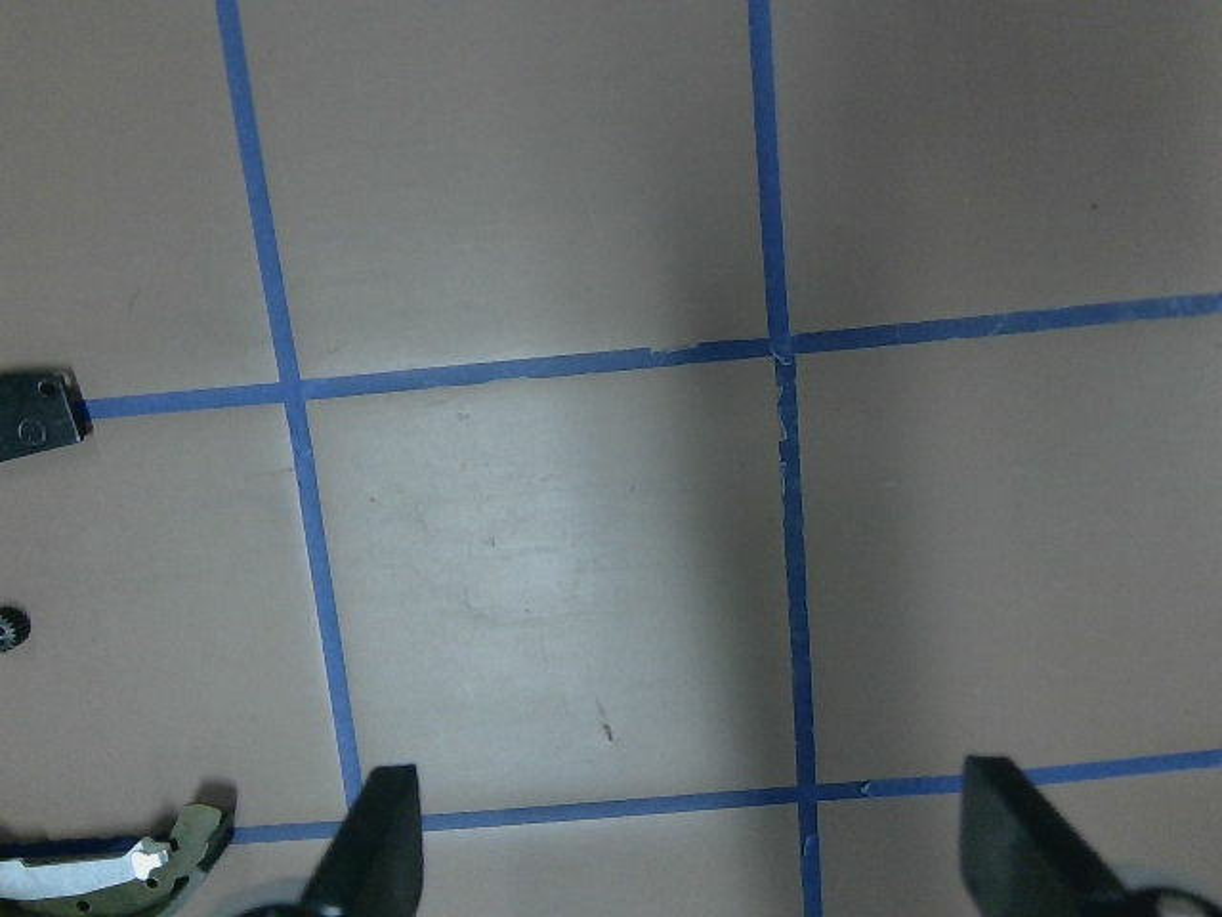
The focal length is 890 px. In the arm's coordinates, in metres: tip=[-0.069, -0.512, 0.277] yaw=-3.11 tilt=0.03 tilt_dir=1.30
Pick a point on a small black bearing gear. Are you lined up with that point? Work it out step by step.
Small black bearing gear: pixel (14, 621)
Going straight down, the gripper lands at: (650, 494)
Error right in the picture ≈ -0.334 m
Error up in the picture ≈ -0.060 m
Picture right, in the arm's axes = (cos(yaw), sin(yaw)) = (cos(-3.11), sin(-3.11)) = (-1.000, -0.032)
Picture up, in the arm's axes = (-sin(yaw), cos(yaw)) = (0.032, -1.000)
Move = error right * picture right + error up * picture up = -0.334 * (-1.000, -0.032) + (-0.060) * (0.032, -1.000) = (0.332, 0.071) m
Target = tip + move = (-0.069, -0.512) + (0.332, 0.071) = (0.263, -0.441) m
Distance to move = sqrt(0.332^2 + 0.071^2) = 0.340 m
Lined up (within 0.02 m)? 0.340 >= 0.02, so no
